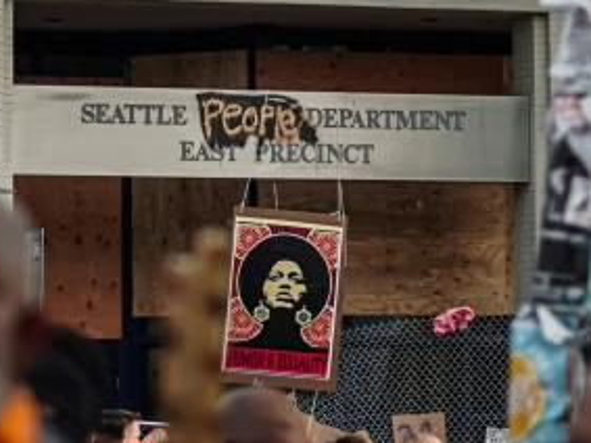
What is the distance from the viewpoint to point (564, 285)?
16.3 ft

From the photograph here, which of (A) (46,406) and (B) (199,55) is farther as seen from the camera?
(B) (199,55)

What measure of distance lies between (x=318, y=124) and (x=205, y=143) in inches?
45.0

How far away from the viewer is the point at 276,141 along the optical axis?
21311mm

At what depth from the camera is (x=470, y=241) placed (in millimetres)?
23390

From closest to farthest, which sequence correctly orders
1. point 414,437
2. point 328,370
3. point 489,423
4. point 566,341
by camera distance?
point 566,341 < point 414,437 < point 328,370 < point 489,423

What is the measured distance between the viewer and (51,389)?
5.16 metres

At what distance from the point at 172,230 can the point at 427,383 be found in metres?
3.71

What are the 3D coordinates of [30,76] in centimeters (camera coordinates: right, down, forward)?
(-274, -150, 2278)

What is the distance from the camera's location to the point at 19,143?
20772 millimetres

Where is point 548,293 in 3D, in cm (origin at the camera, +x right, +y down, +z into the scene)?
(57, 16, 500)

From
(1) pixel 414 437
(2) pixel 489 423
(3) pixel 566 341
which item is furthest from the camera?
(2) pixel 489 423

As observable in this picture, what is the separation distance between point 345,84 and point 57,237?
3.37 meters

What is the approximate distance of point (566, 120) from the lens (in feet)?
16.5

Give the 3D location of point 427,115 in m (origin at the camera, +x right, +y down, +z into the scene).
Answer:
(1.29, -1.04, 21.75)

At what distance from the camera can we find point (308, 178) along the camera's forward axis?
21500mm

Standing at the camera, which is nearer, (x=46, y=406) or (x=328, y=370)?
(x=46, y=406)

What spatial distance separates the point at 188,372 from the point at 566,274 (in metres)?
1.58

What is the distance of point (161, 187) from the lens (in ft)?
75.2

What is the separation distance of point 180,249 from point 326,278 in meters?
5.50

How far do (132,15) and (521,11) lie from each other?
3.85 metres

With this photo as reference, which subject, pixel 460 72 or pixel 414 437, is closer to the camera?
pixel 414 437

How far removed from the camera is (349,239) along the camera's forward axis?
22877mm
